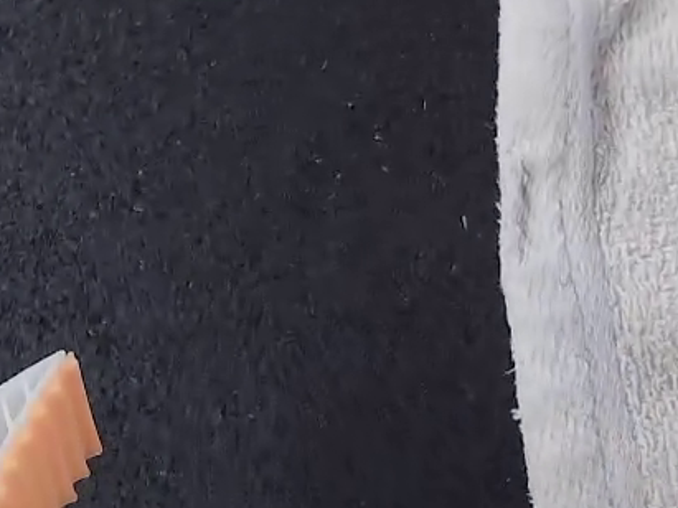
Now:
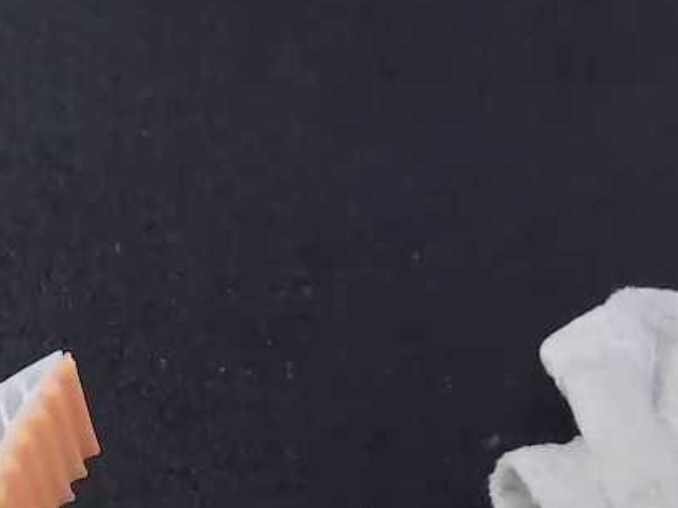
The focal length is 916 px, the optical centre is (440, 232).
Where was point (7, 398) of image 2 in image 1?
on the gripper
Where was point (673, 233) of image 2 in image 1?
out of view
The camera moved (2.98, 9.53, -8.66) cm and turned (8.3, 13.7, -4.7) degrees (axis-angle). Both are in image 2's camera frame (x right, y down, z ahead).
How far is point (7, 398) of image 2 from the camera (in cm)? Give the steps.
In image 1: it moves with the camera, so can't triangulate
Depth ≈ 10.7 cm
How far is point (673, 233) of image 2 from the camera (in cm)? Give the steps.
In image 1: out of view, so can't triangulate
Depth ≈ 24.9 cm
